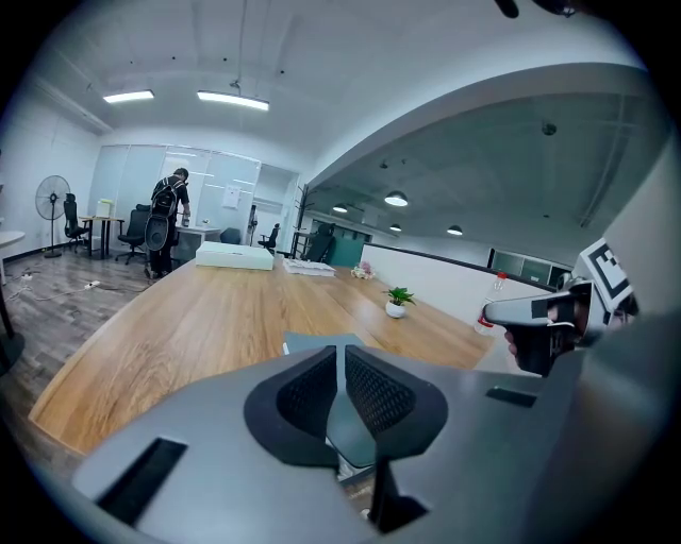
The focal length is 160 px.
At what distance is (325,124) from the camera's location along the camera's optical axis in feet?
8.604

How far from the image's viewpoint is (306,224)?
586.8cm

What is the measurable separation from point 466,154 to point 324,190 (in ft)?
14.921

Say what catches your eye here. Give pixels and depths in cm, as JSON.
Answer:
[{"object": "notebook", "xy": [311, 341], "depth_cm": 25.7}]

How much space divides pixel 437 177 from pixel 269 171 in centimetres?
409.0

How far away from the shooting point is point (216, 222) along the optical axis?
109.44 inches

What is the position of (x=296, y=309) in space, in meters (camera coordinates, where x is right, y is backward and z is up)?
(-0.108, -0.390, -0.101)

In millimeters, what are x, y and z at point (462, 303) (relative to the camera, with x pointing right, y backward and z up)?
(502, -555, -138)

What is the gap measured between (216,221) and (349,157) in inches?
111.99

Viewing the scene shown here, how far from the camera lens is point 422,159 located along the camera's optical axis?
9.369ft

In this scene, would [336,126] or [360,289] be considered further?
[336,126]

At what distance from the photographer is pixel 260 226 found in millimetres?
4326

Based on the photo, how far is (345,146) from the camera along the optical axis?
6.446ft

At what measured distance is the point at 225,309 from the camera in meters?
0.299

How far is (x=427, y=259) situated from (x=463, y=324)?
0.348 m

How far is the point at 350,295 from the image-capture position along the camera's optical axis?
590 millimetres

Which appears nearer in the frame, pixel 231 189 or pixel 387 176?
pixel 231 189

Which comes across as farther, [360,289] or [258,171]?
[258,171]
